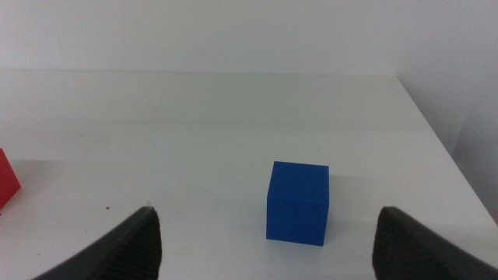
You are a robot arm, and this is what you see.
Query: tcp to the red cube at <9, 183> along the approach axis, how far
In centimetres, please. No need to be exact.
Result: 21 cm
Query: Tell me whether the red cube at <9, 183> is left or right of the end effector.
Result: Left
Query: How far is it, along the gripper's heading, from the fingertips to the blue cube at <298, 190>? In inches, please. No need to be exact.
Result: 6 in
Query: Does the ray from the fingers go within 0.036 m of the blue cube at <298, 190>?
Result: No
